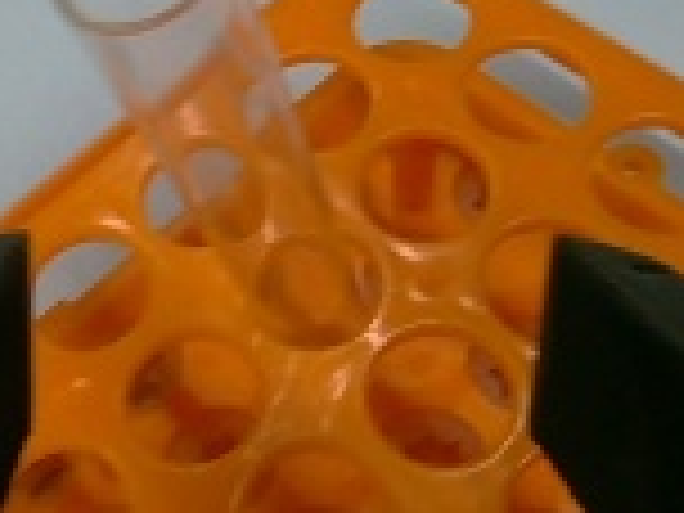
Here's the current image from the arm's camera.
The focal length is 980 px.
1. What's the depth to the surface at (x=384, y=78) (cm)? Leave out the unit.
15.2
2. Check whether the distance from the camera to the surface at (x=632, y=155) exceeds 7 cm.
Yes
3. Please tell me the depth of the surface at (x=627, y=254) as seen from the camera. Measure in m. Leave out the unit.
0.096
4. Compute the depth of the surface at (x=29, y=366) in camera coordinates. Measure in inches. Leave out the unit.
3.7
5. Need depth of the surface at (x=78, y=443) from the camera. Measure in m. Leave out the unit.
0.125
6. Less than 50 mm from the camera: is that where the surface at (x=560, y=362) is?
No
